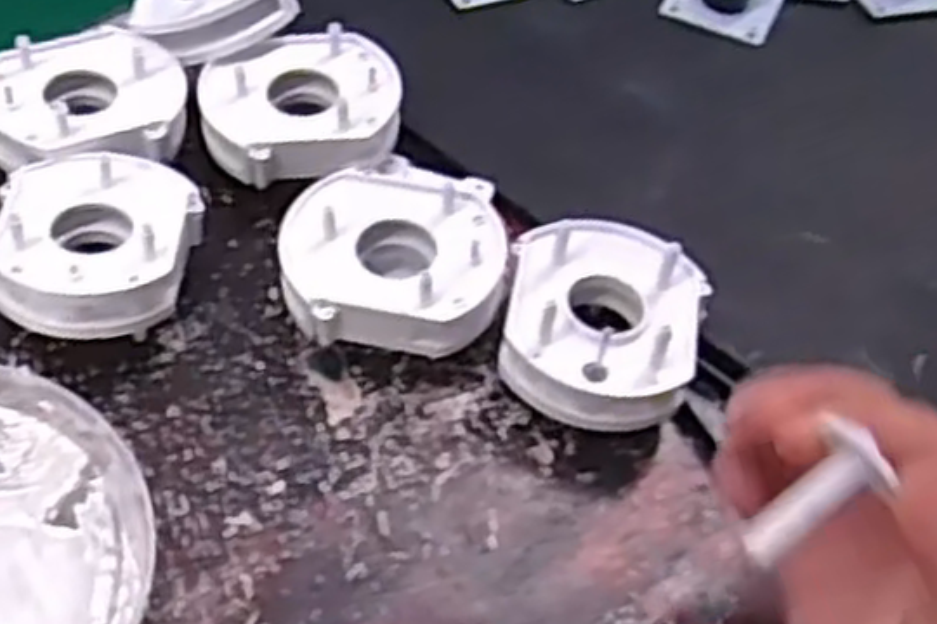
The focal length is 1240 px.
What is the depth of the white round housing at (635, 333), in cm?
39.4
